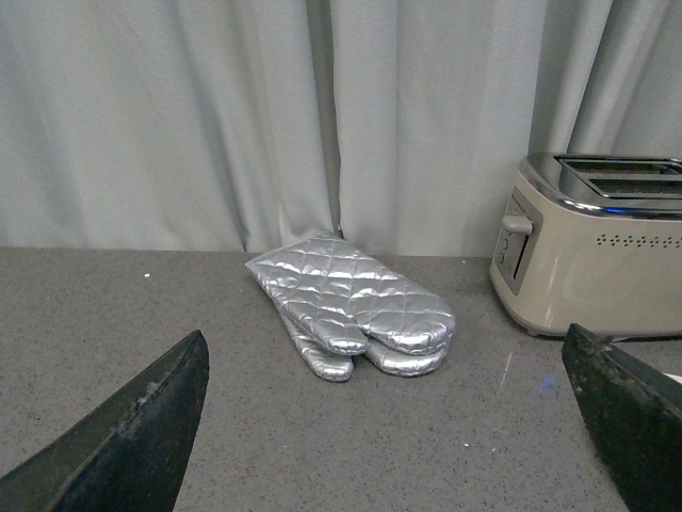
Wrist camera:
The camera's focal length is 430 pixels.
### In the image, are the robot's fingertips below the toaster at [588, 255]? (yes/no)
yes

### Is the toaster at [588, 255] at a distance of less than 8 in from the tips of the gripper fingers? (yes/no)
no

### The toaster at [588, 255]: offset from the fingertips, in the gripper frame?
right by 9.9 in, down by 5.9 in and forward by 12.2 in

